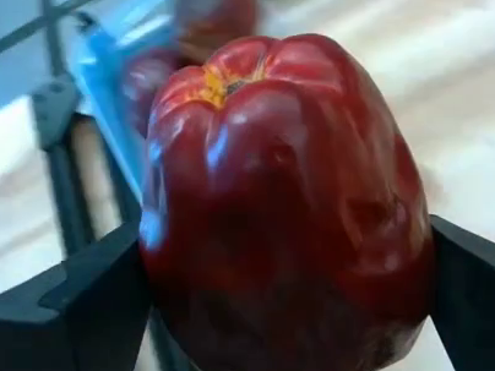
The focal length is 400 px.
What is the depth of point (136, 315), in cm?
8.5
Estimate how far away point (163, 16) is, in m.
0.280
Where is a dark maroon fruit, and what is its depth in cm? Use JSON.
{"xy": [283, 202], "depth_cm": 7.2}
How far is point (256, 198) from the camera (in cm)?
7.2
